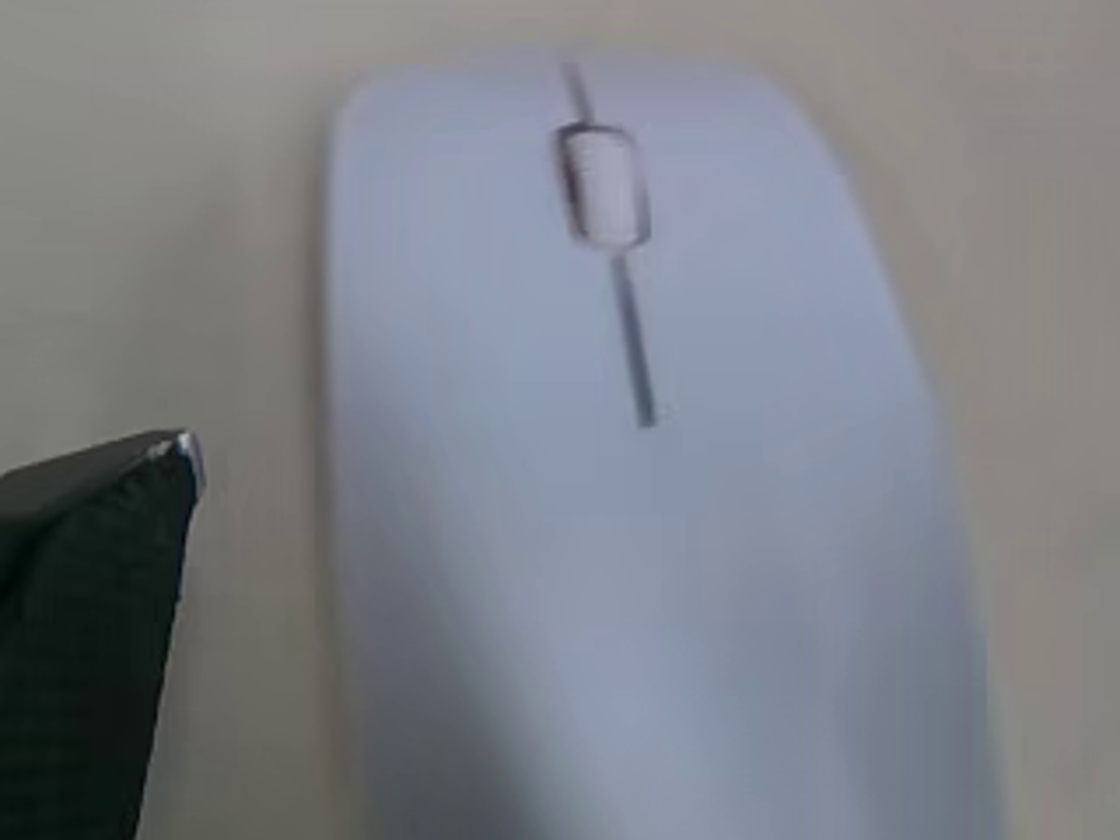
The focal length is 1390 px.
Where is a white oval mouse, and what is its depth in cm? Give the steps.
Location: (666, 642)
Opposite edges: (345, 628), (964, 561)
Size in pixels = √((964 - 345)² + (628 - 561)²) = 623 px
Physical size ≈ 5.5 cm
Distance = focal length · physical size / size in pixels = 1390 · 5.5 / 623 = 12.3 cm
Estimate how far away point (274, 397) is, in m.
0.133
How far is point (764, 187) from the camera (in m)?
0.143
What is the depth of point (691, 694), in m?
0.110
